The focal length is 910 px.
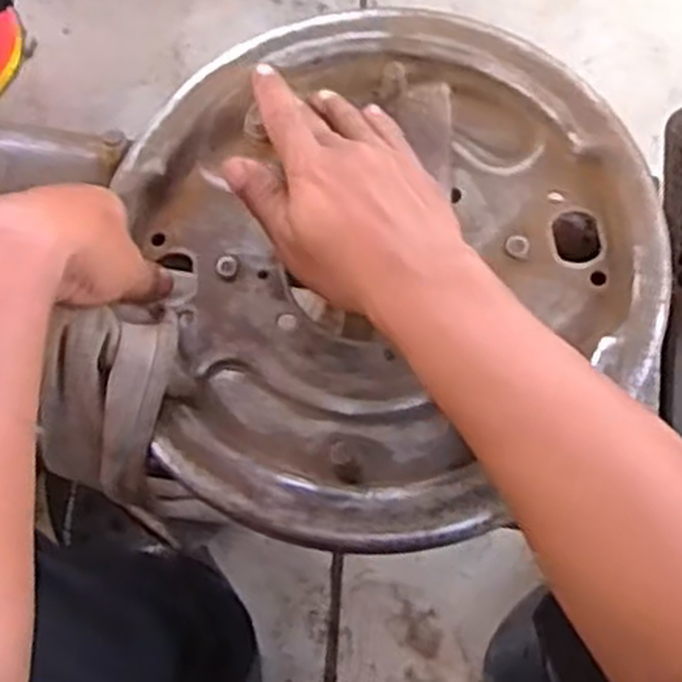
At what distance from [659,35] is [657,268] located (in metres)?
0.555

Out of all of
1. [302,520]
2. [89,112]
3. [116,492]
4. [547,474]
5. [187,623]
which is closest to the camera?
[547,474]

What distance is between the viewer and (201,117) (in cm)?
51.7

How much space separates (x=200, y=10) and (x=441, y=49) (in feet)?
1.423

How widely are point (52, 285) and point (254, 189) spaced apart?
0.419 feet

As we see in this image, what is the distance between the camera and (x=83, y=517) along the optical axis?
0.765 metres

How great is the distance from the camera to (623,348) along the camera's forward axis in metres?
0.457

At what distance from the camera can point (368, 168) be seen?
440 millimetres

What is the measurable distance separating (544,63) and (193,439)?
0.280 meters

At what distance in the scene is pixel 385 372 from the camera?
474 mm

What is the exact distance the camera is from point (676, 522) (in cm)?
32.7

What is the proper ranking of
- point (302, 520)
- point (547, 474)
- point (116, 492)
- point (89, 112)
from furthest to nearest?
point (89, 112), point (116, 492), point (302, 520), point (547, 474)

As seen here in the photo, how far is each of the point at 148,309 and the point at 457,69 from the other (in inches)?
8.62

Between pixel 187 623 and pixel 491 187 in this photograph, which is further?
pixel 187 623

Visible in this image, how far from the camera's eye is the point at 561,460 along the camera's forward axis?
0.358 meters

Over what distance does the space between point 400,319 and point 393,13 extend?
218 mm

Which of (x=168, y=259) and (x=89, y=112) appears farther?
(x=89, y=112)

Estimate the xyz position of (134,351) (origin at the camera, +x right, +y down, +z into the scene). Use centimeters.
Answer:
(-10.3, 0.5, 45.1)

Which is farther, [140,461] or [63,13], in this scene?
[63,13]

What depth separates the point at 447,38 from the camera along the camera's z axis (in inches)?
20.12

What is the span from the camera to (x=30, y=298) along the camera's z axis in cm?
37.3

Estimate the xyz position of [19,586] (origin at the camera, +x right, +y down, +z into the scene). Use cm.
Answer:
(-12.2, 9.3, 34.4)

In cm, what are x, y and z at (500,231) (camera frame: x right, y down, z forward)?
(8.6, -5.9, 49.0)
